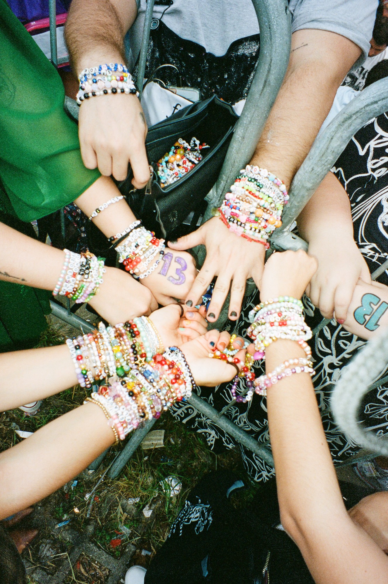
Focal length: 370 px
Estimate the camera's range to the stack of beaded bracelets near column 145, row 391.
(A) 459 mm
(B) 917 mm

A

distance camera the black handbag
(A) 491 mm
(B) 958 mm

A

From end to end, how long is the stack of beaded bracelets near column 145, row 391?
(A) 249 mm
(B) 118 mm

B

